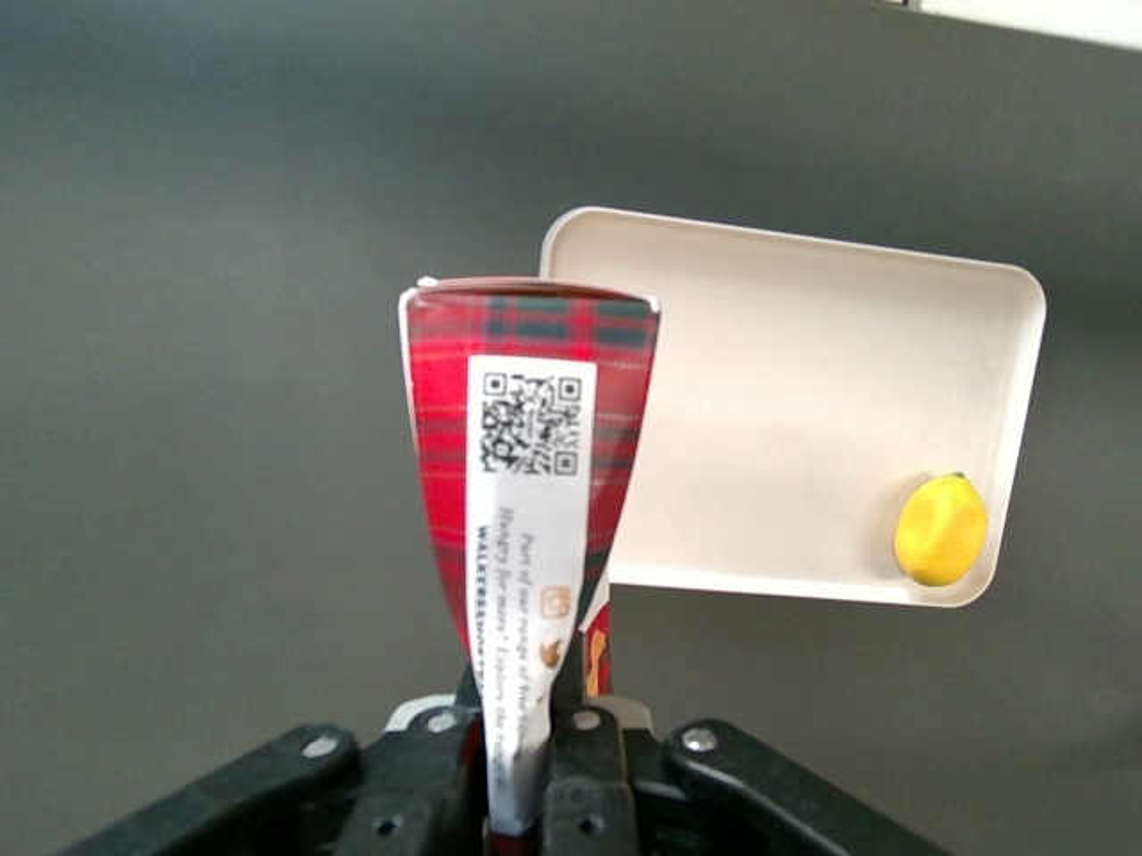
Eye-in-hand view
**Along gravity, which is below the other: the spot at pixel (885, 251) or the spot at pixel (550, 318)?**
the spot at pixel (885, 251)

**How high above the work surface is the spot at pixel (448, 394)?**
approx. 15.2 inches

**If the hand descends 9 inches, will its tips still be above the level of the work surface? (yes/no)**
yes

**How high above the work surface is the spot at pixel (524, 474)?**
approx. 15.3 inches

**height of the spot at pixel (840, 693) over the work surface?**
approx. 0.0 inches

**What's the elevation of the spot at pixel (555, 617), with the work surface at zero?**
approx. 15.4 inches

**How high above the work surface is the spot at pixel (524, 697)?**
approx. 15.5 inches

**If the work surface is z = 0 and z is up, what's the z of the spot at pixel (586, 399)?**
approx. 15.3 inches

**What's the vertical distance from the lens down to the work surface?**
approx. 19.7 inches

